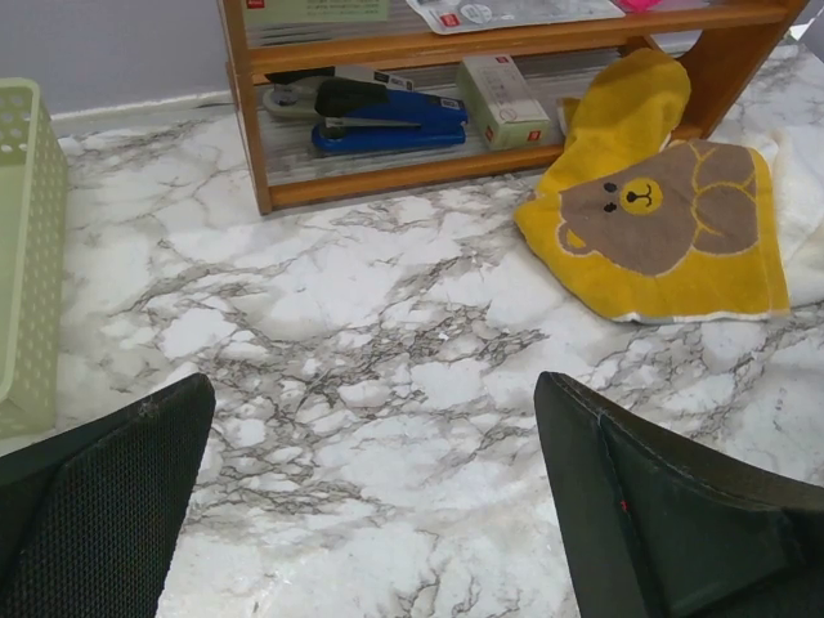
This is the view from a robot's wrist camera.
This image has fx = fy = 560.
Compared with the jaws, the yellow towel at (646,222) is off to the right.
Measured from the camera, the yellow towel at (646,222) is 515 mm away.
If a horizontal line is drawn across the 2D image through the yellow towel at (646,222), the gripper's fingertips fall below it.
